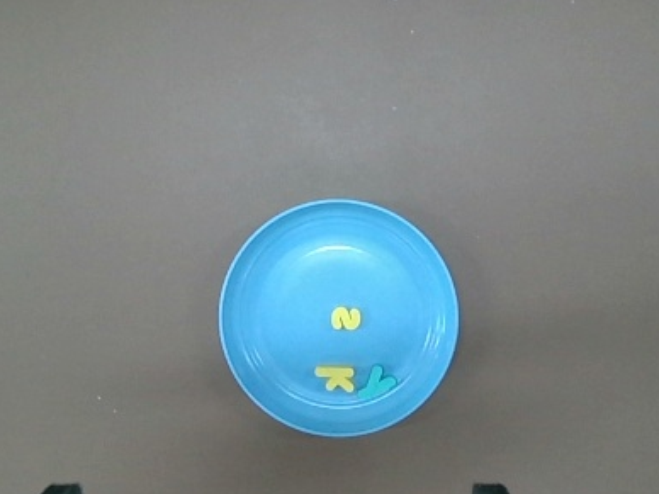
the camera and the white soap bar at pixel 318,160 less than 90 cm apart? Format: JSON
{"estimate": null}

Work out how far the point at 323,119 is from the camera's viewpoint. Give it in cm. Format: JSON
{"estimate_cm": 56.2}

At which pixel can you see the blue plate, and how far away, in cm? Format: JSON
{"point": [282, 277], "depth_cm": 56.0}

